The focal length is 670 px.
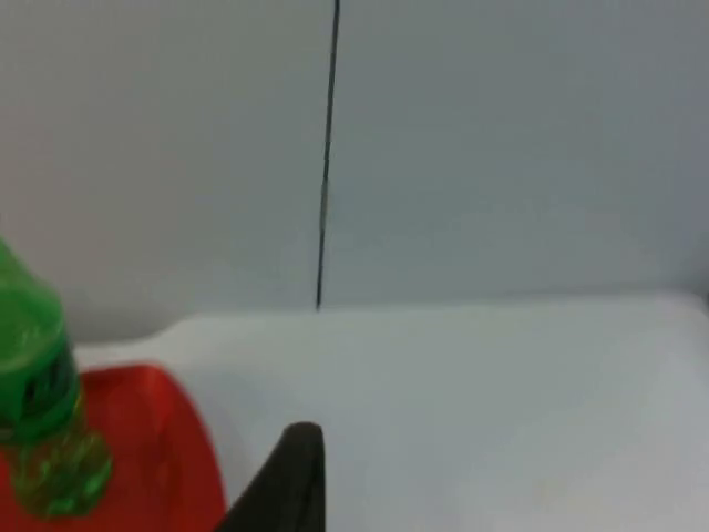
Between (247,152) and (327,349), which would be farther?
(327,349)

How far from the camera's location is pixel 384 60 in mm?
444

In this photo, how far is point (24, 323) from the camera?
0.337 metres

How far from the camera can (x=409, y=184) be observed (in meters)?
0.526

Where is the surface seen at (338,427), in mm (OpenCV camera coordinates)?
(-12, 111, 529)

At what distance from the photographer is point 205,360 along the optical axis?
1.889ft

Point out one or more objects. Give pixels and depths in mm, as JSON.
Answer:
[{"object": "partition wall", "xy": [499, 144], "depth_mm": 508}]

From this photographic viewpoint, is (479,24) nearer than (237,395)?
Yes

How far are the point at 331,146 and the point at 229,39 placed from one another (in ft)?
0.343

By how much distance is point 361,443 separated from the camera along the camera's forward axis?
51.7 centimetres

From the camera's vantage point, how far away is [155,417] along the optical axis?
0.518 metres

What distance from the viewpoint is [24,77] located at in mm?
430

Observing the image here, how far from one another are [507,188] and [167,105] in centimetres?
26.6

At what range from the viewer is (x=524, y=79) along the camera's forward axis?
471mm

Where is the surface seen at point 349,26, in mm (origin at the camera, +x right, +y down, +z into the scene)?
(-2, -162, 424)

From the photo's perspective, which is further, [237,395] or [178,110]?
[237,395]

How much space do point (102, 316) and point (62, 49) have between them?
0.752ft

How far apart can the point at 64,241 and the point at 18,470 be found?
7.18 inches
